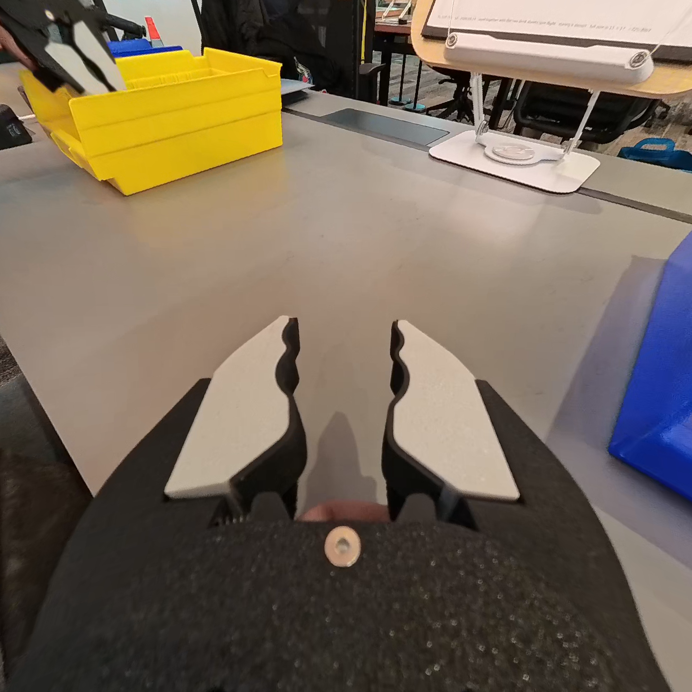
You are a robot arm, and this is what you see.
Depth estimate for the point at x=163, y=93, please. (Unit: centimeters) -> About 34.5 centimeters
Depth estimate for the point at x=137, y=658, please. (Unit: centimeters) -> About 3.8 centimeters
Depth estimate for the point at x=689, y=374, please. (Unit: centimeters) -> About 13.5 centimeters
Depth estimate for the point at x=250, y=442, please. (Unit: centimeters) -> About 7.1 centimeters
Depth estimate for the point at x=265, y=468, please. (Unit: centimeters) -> About 6.6 centimeters
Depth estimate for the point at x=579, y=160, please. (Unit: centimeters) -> About 45.3 centimeters
